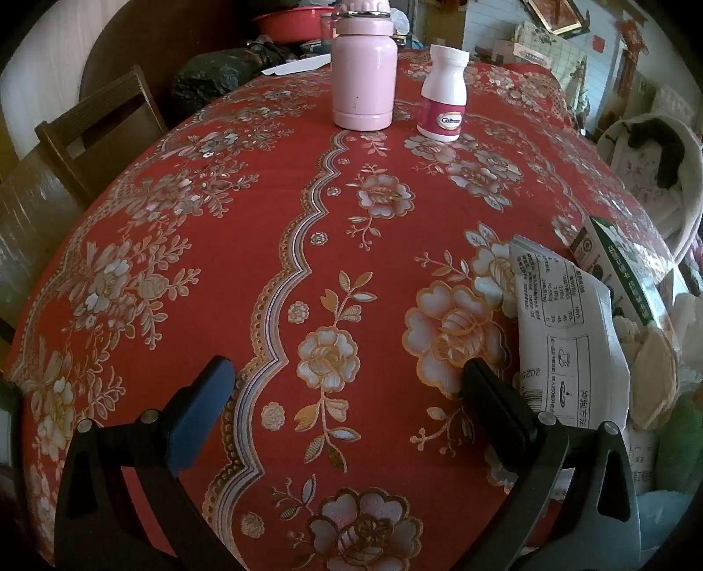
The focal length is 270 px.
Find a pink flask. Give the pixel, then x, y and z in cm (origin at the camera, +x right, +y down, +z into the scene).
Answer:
(363, 66), at (1.4, -20.9, 19.4)

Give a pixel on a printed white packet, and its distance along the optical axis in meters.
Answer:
(567, 334), 0.087 meters

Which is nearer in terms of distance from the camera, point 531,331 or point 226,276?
point 531,331

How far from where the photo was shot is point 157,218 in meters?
0.180

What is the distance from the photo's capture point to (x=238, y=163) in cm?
22.0

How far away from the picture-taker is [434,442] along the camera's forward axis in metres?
0.095

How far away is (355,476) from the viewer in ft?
0.289

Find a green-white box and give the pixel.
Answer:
[624, 264]

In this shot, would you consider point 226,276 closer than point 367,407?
No

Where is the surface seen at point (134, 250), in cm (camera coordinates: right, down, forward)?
(-16.4, -2.8, 15.9)

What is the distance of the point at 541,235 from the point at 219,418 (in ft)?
0.781

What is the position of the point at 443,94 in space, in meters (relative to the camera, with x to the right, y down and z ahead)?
(0.095, -0.191, 0.207)

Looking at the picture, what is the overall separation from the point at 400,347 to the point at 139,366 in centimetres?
13.8

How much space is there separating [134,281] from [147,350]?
5.9 centimetres

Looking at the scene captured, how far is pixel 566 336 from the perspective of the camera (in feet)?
0.285

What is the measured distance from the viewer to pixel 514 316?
0.128 metres

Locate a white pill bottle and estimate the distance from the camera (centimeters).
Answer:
(444, 95), 20.7 centimeters

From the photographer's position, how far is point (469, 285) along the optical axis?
0.460 ft

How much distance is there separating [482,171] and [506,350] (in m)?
0.177

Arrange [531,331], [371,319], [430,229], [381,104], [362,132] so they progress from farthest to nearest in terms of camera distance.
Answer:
[362,132], [381,104], [430,229], [371,319], [531,331]

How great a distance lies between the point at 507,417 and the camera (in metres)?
0.070
